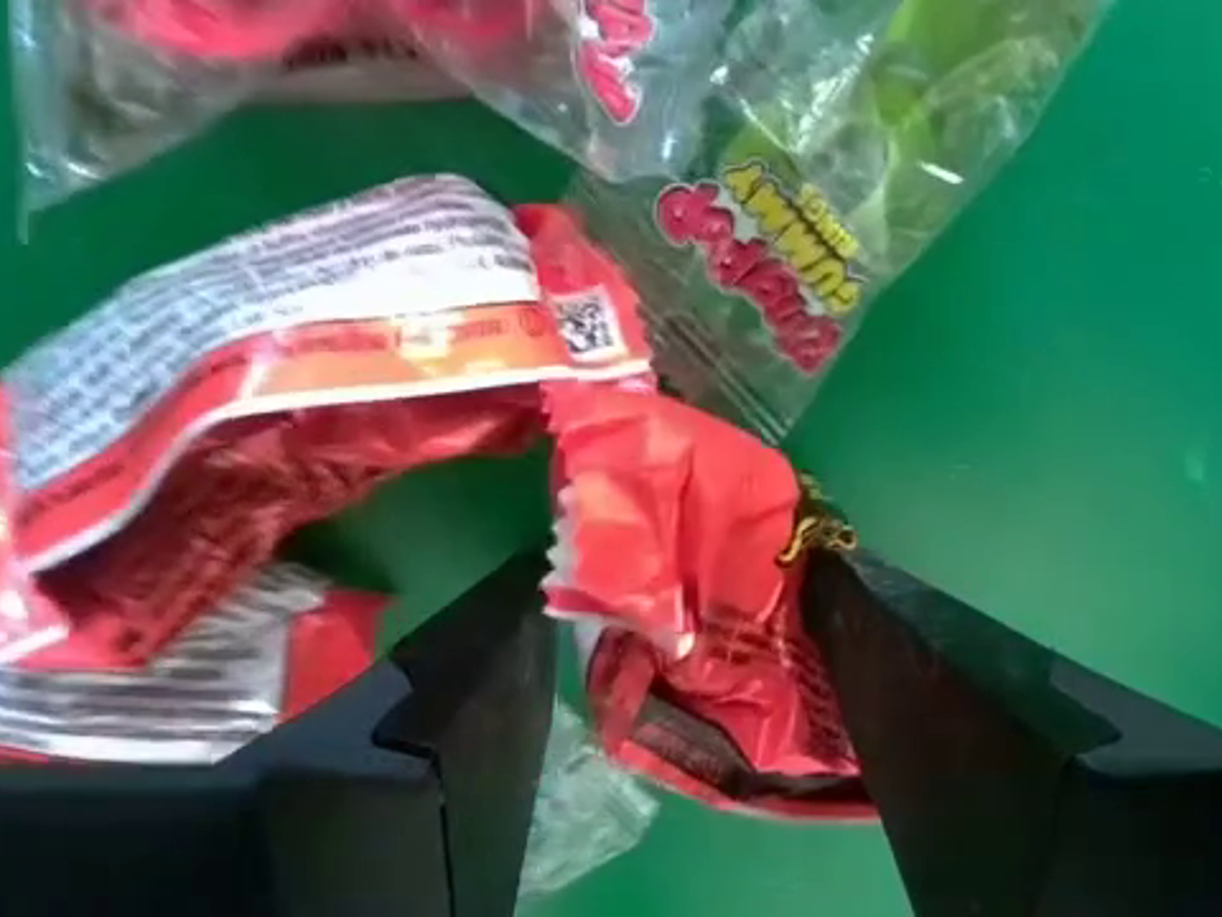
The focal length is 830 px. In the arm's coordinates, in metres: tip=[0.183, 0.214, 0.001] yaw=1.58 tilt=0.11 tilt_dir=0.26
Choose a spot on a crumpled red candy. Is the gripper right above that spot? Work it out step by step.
Crumpled red candy: at (678, 574)
Spot straight below the gripper: (714, 595)
Gap right in the image ≈ -0.007 m
Gap up in the image ≈ 0.015 m
Image right, in the arm's axes = (cos(yaw), sin(yaw)) = (cos(1.58), sin(1.58)) = (-0.009, 1.000)
Image up, in the arm's axes = (-sin(yaw), cos(yaw)) = (-1.000, -0.009)
Move = gap right * image right + gap up * image up = -0.007 * (-0.009, 1.000) + 0.015 * (-1.000, -0.009) = (-0.015, -0.007) m
Target = tip + move = (0.183, 0.214) + (-0.015, -0.007) = (0.168, 0.207) m
Length of the move = sqrt((-0.015)^2 + (-0.007)^2) = 0.017 m
Lined up (within 0.02 m)? 0.017 < 0.02, so yes
